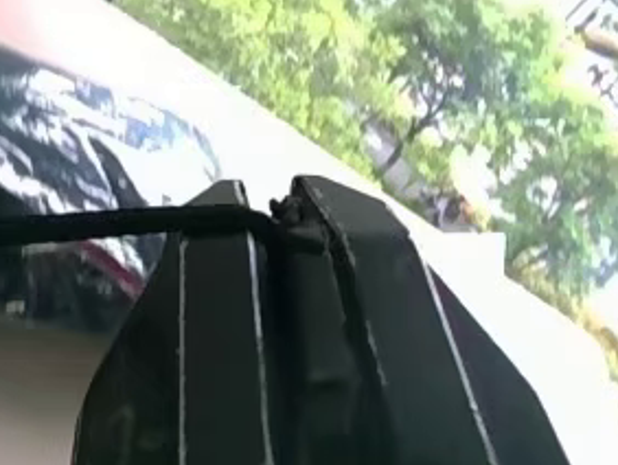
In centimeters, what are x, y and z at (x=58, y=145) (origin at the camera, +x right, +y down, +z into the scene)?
(-9.2, -3.2, 30.8)

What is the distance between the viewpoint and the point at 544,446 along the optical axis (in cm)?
6.9

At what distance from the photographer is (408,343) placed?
2.75 inches

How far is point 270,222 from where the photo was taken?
0.084 m

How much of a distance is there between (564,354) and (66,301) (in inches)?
17.32

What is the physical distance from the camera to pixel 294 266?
0.080m

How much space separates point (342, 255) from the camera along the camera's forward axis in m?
0.078

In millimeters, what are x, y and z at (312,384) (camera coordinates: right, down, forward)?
(0, 12, 69)

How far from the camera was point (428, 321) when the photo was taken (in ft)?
0.239

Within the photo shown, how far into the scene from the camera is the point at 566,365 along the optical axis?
63.7 centimetres

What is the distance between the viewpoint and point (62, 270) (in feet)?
0.944

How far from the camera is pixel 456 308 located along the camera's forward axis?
0.077 m

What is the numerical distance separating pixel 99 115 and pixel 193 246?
27.9 centimetres

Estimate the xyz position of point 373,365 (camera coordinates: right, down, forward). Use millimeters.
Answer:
(5, 10, 68)

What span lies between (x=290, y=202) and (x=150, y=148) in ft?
0.909
